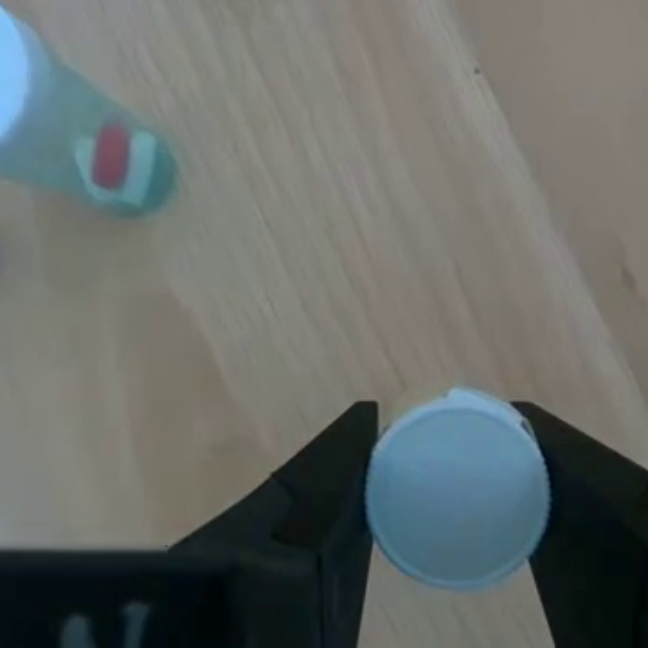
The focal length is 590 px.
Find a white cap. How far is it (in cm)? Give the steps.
Position in the image: (456, 479)
Endpoints: (416, 410), (500, 579)
Span in the image = √((500 - 416)² + (579 - 410)²) = 189 px
True span ≈ 2.6 cm
Distance = focal length × true span / span in the image = 590 × 2.6 / 189 = 8.1 cm
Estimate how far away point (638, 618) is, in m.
0.066
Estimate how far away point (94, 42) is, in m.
0.145
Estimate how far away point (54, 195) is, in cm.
14.7
